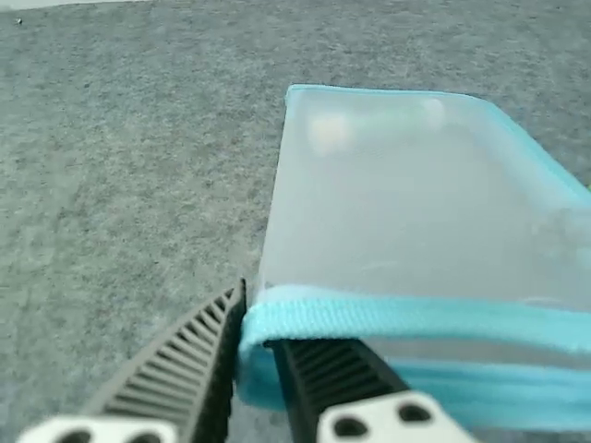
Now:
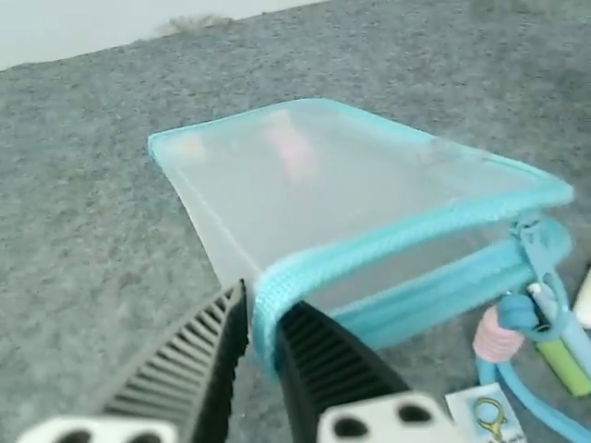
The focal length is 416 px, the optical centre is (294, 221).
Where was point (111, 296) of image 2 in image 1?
[245, 236]
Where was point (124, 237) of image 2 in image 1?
[263, 182]
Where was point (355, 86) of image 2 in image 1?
[528, 73]
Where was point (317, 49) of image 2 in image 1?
[489, 26]
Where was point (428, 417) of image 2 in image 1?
on the gripper
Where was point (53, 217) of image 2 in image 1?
[199, 147]
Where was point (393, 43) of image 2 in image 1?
[579, 36]
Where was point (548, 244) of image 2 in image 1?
out of view
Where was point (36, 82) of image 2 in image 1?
[196, 13]
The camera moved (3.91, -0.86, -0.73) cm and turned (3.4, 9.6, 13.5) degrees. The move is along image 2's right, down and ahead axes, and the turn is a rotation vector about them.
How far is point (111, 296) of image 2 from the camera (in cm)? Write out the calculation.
Match in image 1: (245, 236)
Lens distortion: small
With the camera's turn undone = (245, 236) rotated by (-3.4, -9.6, -13.5) degrees = (181, 281)
Shift in x = 181 − 111 = 70 px
Pixels from centre = 181 − 294 = -113 px
Depth = (focal length × move right − pixels from centre × move ahead) ÷ shift = (416 × 3.91 − (-113) × (-0.73)) ÷ 70 = (1626.56 − 82.49) ÷ 70 = 1544.07 ÷ 70 = 22.1 cm
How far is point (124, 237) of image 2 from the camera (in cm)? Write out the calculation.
Match in image 1: (263, 182)
Lens distortion: small
With the camera's turn undone = (263, 182) rotated by (-3.4, -9.6, -13.5) degrees = (187, 223)
Shift in x = 187 − 124 = 63 px
Pixels from centre = 187 − 294 = -107 px
Depth = (focal length × move right − pixels from centre × move ahead) ÷ shift = (416 × 3.91 − (-107) × (-0.73)) ÷ 63 = (1626.56 − 78.11) ÷ 63 = 1548.45 ÷ 63 = 24.6 cm
